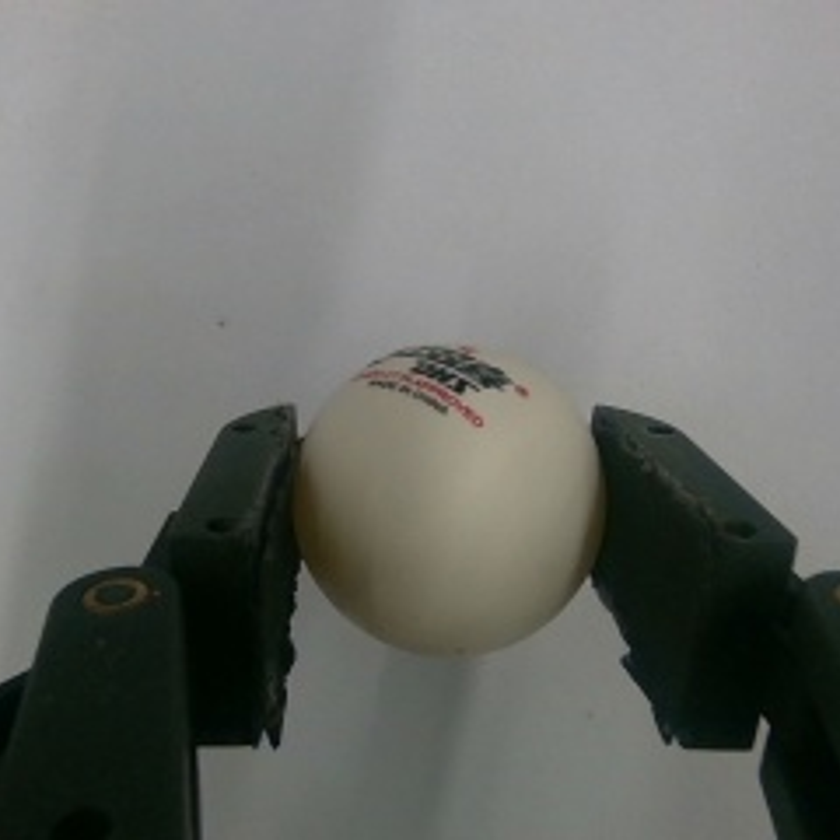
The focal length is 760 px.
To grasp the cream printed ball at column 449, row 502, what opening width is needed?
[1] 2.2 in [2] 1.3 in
2
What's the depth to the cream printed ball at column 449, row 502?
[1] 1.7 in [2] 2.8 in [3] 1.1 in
2
